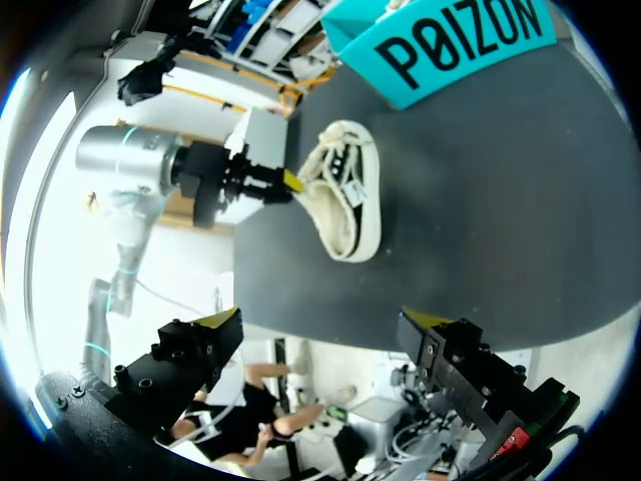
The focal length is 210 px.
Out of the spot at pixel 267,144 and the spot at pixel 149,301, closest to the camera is the spot at pixel 267,144.
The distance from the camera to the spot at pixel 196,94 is 1.11 metres.
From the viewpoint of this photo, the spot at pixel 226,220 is 0.79 metres away.
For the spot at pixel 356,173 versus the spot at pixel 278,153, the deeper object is the spot at pixel 278,153.
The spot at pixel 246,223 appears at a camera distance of 0.76 metres.
